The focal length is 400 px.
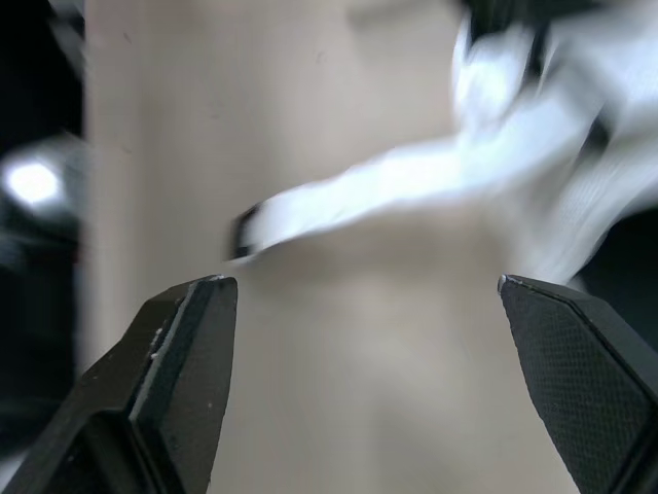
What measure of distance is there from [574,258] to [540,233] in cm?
1.5

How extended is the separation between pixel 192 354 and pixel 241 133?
0.141 metres

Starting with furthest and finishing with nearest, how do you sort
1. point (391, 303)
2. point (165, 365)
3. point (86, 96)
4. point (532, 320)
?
1. point (86, 96)
2. point (391, 303)
3. point (532, 320)
4. point (165, 365)

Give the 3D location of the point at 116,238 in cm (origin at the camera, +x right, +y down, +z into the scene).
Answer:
(-9.2, -0.5, 17.1)

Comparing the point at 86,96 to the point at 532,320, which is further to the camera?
the point at 86,96

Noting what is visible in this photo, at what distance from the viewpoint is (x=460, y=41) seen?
0.639 feet

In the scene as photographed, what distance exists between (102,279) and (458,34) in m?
0.200

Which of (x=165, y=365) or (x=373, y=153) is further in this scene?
(x=373, y=153)

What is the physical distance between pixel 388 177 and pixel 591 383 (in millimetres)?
121

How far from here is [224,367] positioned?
0.085 meters

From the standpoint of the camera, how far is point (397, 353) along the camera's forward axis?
14.8 centimetres

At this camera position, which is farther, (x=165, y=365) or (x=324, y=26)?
(x=324, y=26)

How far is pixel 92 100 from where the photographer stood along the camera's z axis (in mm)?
199

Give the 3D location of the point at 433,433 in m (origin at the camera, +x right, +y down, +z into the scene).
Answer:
(0.033, 0.059, 0.129)

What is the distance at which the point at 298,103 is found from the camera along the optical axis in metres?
0.191

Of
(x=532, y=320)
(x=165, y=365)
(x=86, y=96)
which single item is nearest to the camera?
(x=165, y=365)

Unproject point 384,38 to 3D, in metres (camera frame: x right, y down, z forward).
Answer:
(0.027, -0.107, 0.202)

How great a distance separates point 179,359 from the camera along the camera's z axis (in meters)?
0.062

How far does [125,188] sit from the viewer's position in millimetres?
180

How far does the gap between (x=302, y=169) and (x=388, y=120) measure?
46mm

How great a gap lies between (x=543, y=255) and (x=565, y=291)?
0.081 metres

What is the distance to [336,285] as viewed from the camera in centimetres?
15.9

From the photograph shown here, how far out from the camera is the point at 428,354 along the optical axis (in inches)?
5.77
